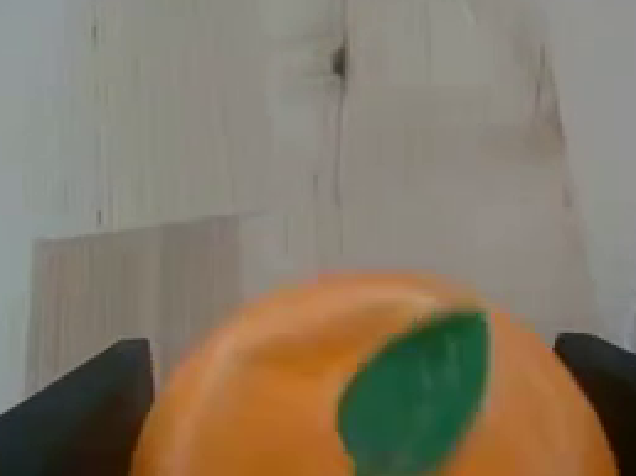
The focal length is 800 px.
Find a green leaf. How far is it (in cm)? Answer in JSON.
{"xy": [417, 393], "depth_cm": 7.6}
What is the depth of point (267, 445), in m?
0.07
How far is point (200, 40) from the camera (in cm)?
12.7
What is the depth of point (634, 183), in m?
0.10
